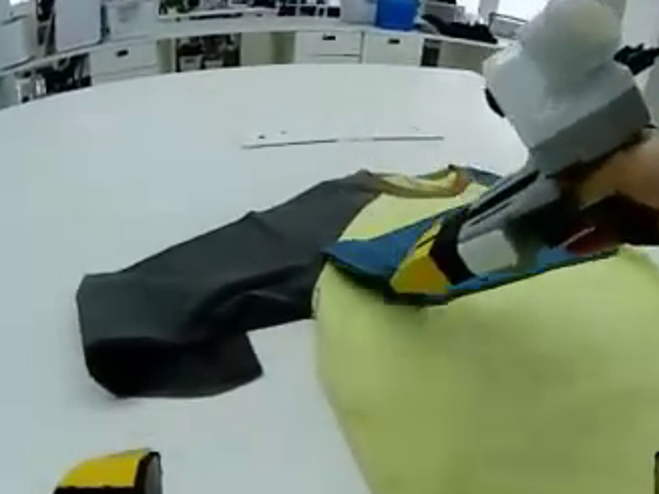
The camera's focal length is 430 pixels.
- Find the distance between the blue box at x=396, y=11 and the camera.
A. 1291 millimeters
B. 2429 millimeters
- B.
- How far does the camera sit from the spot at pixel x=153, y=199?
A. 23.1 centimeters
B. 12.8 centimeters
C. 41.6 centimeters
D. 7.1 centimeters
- C.
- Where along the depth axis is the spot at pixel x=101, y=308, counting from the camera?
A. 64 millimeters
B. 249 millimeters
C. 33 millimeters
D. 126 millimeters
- B.
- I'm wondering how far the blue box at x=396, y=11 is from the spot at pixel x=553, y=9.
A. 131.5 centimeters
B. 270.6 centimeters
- B.
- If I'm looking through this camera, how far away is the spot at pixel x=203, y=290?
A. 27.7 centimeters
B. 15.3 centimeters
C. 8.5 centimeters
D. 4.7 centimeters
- A.
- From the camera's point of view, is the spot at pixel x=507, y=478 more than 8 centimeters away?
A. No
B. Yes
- B.
